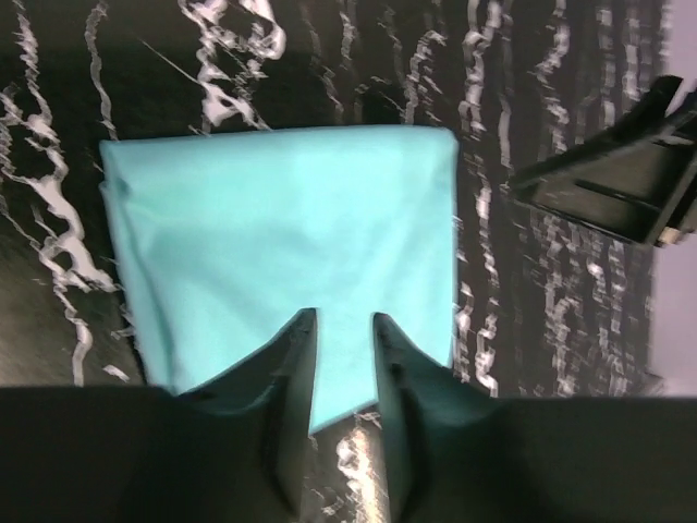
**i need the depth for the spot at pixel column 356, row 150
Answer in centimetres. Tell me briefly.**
27.8 cm from the camera.

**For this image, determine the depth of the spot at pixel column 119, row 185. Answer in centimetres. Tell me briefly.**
Roughly 20.2 cm.

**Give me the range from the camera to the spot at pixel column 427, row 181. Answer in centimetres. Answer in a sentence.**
It's about 31.7 cm away.

